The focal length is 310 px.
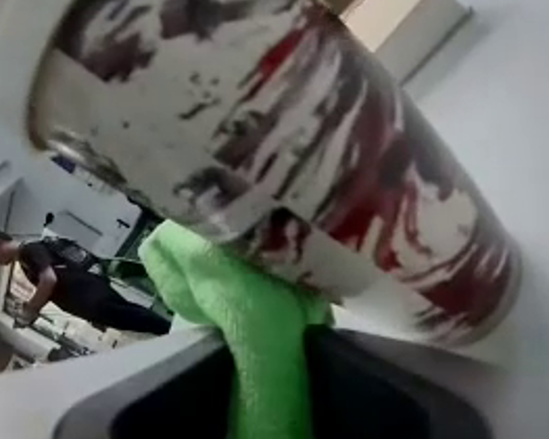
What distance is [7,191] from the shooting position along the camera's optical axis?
10.807 feet

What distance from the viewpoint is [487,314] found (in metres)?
0.117

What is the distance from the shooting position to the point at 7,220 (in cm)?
390.6

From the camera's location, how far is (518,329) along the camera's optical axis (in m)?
0.112

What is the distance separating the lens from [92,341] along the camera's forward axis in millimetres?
4730

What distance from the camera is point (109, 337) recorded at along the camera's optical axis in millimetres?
4577

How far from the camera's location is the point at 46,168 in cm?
336.2

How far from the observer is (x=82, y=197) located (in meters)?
3.604

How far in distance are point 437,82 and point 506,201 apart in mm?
144

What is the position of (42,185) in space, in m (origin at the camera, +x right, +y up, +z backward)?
(-2.986, 0.358, -3.510)

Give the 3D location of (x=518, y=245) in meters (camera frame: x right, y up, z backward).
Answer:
(0.112, -0.015, -0.125)

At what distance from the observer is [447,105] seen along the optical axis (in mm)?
213

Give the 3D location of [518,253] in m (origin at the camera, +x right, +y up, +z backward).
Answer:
(0.108, -0.019, -0.121)

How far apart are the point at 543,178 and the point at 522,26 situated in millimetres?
147

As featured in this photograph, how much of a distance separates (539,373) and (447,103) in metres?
0.193
